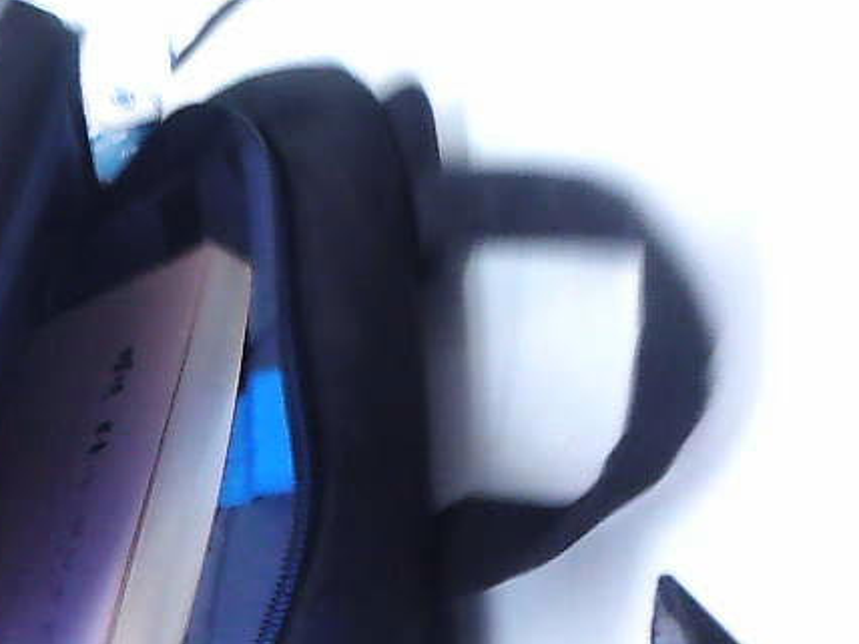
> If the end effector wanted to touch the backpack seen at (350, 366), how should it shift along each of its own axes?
left: 0.008 m, down: 0.082 m, forward: 0.136 m
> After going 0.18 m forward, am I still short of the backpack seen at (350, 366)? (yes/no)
no
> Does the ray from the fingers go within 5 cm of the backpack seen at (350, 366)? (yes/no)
no
